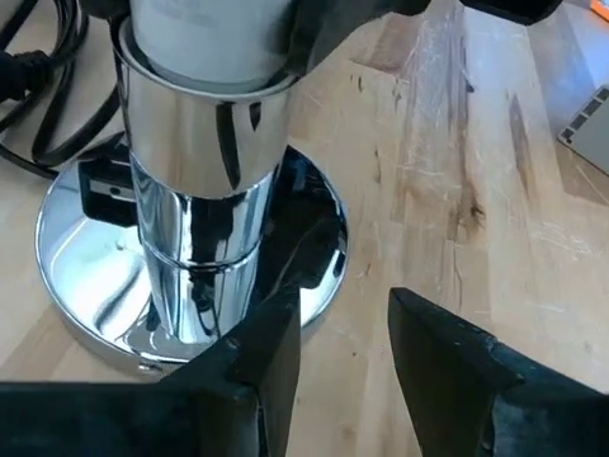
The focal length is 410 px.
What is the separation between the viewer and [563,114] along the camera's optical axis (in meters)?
0.26

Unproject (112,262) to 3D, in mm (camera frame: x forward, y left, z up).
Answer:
(119, 57, -10)

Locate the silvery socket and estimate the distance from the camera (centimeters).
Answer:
[197,165], 8.5 centimeters

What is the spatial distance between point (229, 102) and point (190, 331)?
0.215 ft

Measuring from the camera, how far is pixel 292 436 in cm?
11.2

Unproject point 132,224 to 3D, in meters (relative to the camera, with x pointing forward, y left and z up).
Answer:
(0.127, 0.054, 0.001)

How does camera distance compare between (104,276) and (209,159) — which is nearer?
(209,159)

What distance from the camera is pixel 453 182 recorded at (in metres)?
0.20

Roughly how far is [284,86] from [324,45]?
11 mm

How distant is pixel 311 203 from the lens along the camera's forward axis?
14.5 cm

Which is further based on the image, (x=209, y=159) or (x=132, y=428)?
(x=209, y=159)

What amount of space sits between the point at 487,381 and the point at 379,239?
0.11 meters

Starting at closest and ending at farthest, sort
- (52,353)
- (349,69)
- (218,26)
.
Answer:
(218,26) < (52,353) < (349,69)

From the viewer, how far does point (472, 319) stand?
149 millimetres

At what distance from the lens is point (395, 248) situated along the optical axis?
16.2cm

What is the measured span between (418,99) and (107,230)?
180 mm

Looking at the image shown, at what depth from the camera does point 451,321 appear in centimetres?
8.1

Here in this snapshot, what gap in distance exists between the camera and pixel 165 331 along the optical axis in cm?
11.1
